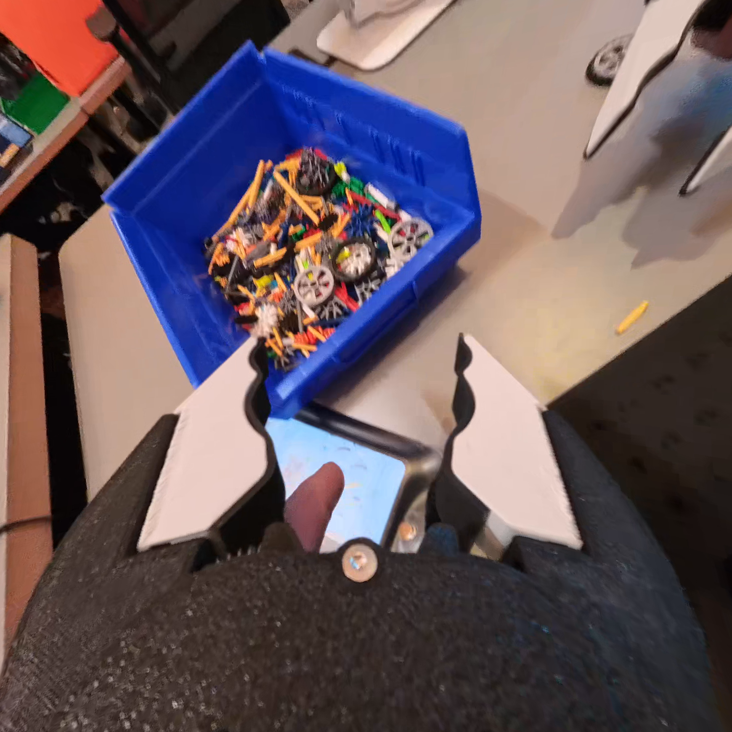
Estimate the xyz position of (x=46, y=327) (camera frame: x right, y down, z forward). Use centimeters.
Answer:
(-49.3, -6.0, 47.4)

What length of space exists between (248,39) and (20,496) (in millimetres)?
1486

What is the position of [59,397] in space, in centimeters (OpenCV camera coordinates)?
(-40.8, 4.2, 40.9)

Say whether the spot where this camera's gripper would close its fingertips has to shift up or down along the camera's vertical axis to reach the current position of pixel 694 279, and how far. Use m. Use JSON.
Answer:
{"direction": "up", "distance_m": 0.040}

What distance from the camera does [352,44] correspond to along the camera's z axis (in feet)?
1.332

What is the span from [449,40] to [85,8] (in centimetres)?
152.4

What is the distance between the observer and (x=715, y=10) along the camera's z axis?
16.5 cm

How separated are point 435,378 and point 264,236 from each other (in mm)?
238

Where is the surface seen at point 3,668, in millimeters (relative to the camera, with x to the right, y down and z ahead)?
(-264, 220, 223)

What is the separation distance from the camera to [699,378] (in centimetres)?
16.3

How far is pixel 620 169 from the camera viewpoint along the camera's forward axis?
0.234 meters

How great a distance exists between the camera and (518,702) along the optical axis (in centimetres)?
3.8

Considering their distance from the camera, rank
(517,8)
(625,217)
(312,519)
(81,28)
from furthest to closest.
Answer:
1. (81,28)
2. (517,8)
3. (625,217)
4. (312,519)

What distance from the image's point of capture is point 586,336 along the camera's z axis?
0.680ft

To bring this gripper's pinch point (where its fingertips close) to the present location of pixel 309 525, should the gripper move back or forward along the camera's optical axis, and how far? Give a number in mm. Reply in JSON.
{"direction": "back", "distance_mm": 59}

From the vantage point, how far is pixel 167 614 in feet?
0.149

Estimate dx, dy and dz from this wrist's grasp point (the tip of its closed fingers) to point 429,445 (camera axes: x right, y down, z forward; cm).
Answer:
(4.6, 7.3, 7.0)

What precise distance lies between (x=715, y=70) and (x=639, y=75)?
0.152 metres

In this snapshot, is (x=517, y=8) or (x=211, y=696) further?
(x=517, y=8)

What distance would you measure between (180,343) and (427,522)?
0.193 meters

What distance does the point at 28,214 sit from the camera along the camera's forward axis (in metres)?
1.393

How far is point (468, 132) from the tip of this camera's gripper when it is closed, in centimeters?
27.4

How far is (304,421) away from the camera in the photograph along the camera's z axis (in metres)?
0.254

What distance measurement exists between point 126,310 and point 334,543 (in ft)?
1.376

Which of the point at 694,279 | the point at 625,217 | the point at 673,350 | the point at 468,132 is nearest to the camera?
the point at 673,350

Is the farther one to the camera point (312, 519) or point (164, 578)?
point (312, 519)

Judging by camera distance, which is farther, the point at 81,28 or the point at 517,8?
the point at 81,28
